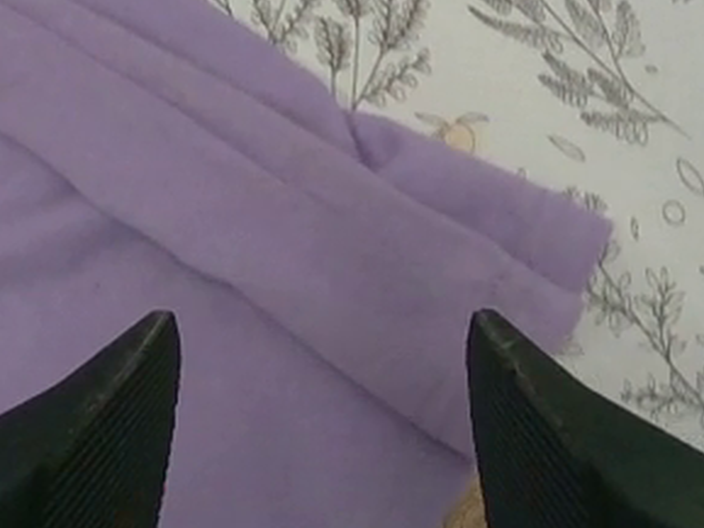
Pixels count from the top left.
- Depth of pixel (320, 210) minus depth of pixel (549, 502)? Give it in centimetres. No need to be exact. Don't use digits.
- seventeen centimetres
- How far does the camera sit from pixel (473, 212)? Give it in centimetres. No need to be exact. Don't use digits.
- twenty-six centimetres
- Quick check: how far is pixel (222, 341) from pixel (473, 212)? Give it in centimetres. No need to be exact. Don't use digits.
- eight centimetres
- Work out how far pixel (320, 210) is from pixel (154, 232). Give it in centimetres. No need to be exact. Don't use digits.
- five centimetres
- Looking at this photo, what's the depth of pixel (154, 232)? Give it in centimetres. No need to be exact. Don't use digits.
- twenty-six centimetres
